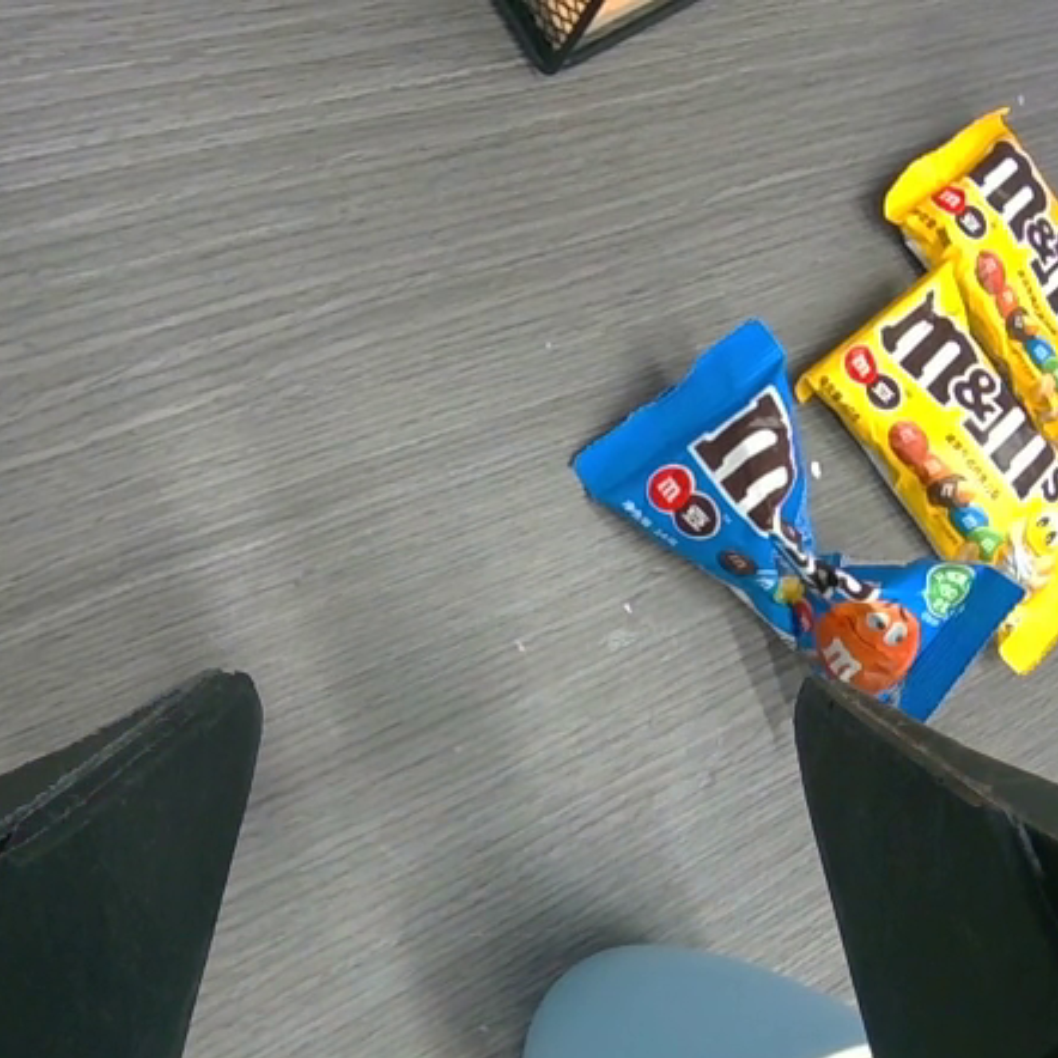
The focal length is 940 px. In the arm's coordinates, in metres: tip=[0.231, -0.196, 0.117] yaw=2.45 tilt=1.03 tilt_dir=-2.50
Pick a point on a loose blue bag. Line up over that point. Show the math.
Loose blue bag: pixel (795, 539)
Spot straight below the gripper: (386, 689)
Offset right in the picture ≈ 0.107 m
Offset up in the picture ≈ 0.040 m
Picture right, in the arm's axes = (cos(yaw), sin(yaw)) = (cos(2.45), sin(2.45)) = (-0.770, 0.638)
Picture up, in the arm's axes = (-sin(yaw), cos(yaw)) = (-0.638, -0.770)
Move = offset right × picture right + offset up × picture up = 0.107 × (-0.770, 0.638) + 0.040 × (-0.638, -0.770) = (-0.108, 0.037) m
New position = tip + move = (0.231, -0.196) + (-0.108, 0.037) = (0.123, -0.159) m
Length of the move = √((-0.108)² + 0.037²) = 0.114 m
Lined up before moving (within 0.02 m)? 0.114 ≥ 0.02, so no
